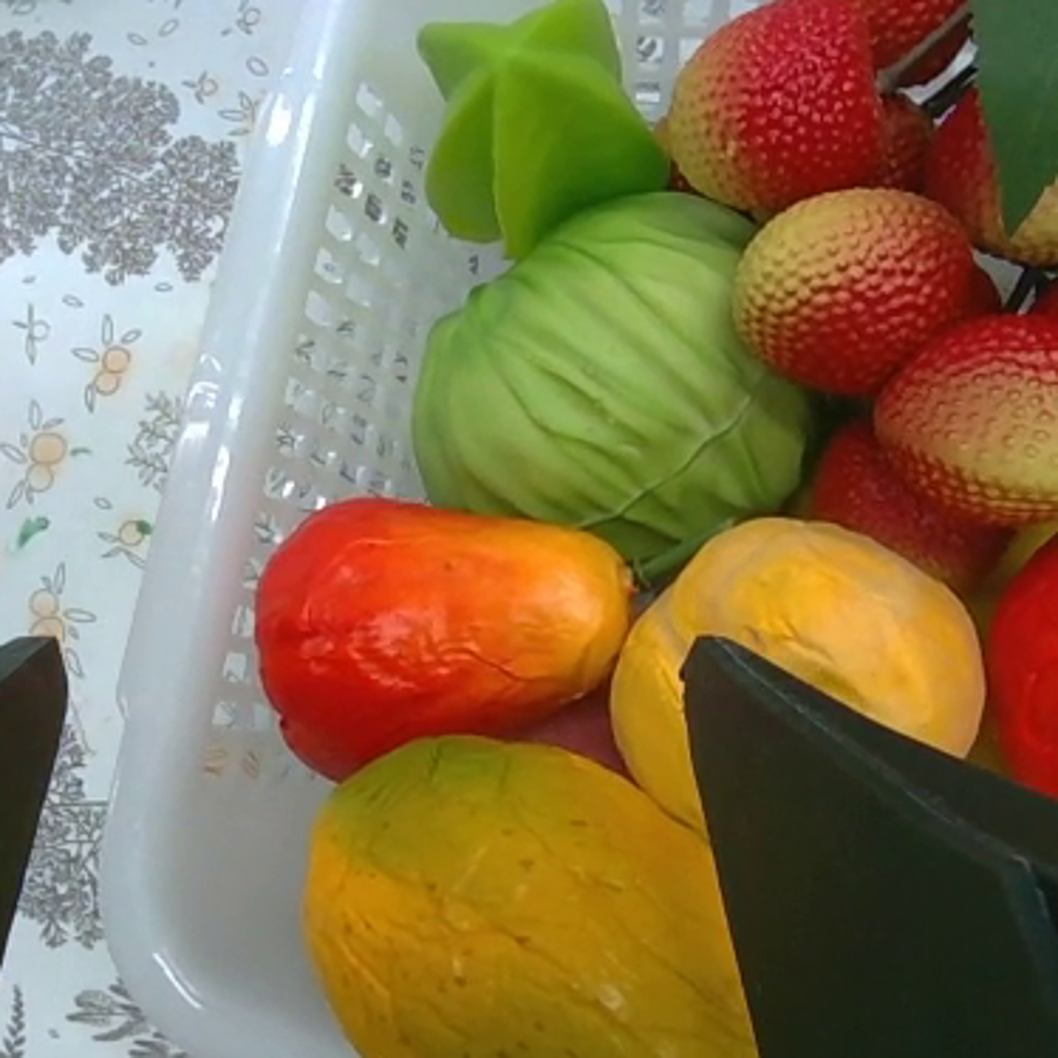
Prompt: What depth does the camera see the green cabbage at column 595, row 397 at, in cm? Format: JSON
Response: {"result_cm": 22.0}

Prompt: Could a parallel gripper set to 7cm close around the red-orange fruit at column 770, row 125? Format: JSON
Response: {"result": true}

